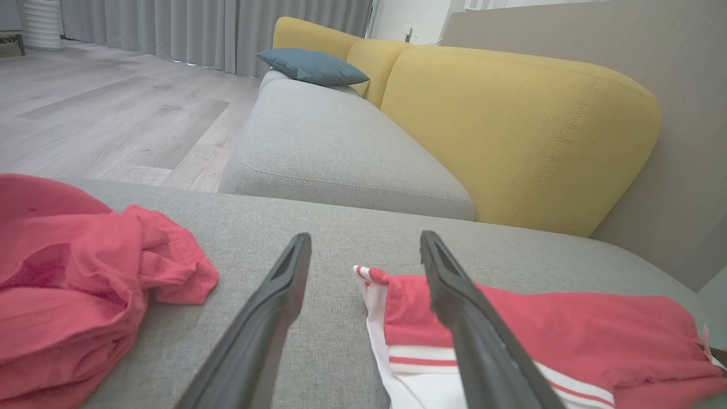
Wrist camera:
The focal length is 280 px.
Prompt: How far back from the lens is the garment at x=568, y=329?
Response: 21.8cm, roughly.

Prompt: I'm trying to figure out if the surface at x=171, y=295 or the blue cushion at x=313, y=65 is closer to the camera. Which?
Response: The surface at x=171, y=295 is in front.

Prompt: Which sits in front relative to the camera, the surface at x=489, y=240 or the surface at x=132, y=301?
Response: Closer: the surface at x=132, y=301

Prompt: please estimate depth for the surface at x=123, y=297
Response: The surface at x=123, y=297 sits about 12.2cm away.

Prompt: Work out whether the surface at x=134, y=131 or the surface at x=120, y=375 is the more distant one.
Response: The surface at x=134, y=131 sits farther back.

